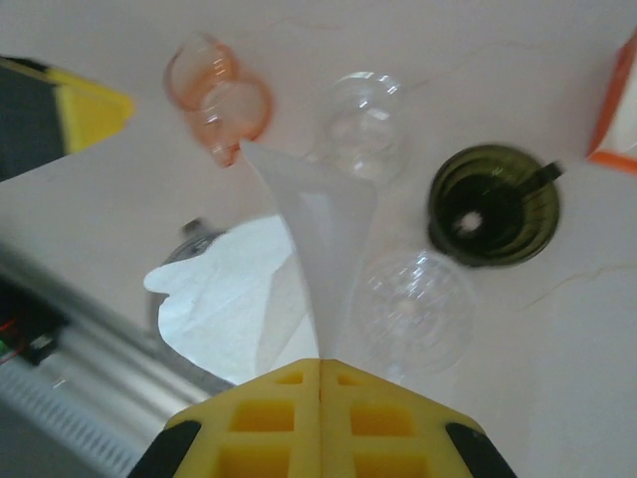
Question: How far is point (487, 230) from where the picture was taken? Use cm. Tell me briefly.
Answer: It's about 38.9 centimetres away.

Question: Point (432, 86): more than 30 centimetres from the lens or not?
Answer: yes

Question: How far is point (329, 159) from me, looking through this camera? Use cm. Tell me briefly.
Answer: Point (329, 159) sits about 43.8 centimetres away.

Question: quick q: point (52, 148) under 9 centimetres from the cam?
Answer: no

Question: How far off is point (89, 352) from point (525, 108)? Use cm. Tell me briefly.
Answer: Close to 56.2 centimetres.

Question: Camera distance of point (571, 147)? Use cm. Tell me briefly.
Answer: Maybe 39.7 centimetres.

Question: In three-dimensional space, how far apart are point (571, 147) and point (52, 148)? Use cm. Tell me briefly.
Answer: The distance is about 44.8 centimetres.

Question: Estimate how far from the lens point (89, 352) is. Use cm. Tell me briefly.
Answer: Somewhere near 45.9 centimetres.

